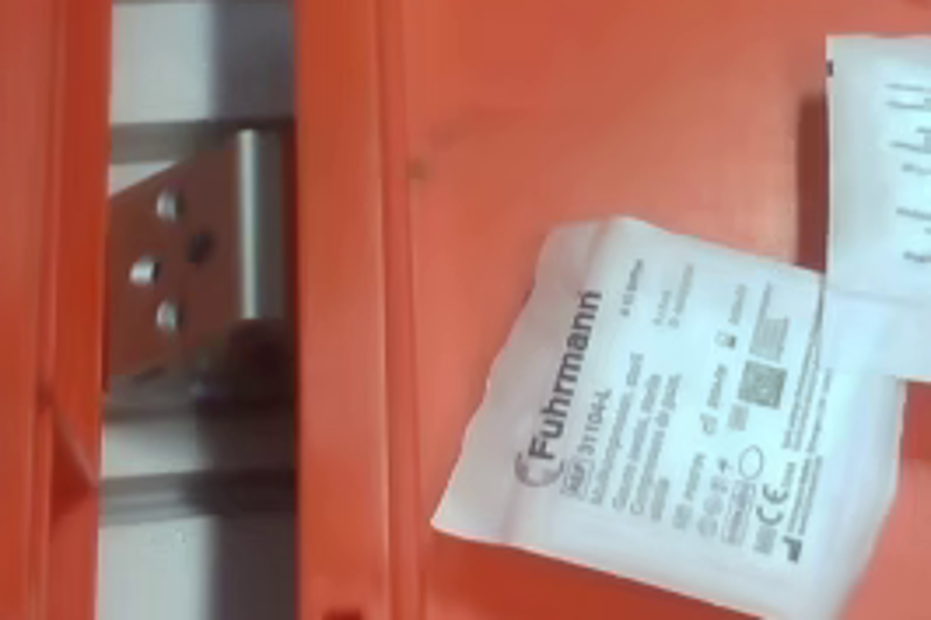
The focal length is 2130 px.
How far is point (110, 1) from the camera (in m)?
0.460
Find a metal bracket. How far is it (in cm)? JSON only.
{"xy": [197, 232], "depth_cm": 42.4}
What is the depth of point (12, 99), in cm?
38.1
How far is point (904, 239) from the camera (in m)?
0.438
